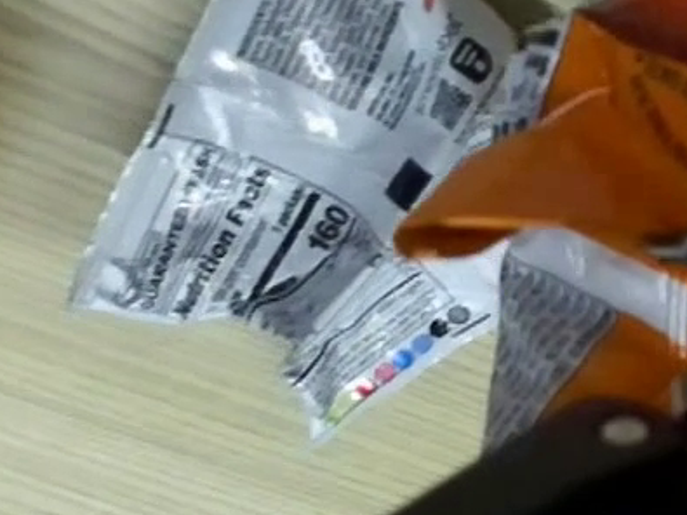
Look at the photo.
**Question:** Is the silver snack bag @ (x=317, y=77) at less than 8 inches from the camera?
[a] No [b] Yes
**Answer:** a

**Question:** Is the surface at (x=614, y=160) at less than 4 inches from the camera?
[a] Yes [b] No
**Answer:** b

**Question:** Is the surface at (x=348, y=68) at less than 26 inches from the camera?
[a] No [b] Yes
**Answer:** b

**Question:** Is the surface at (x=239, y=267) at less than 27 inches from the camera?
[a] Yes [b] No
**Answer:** a

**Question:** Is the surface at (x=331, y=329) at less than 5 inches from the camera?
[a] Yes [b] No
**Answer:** b

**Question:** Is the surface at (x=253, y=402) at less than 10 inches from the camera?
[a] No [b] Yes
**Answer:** a

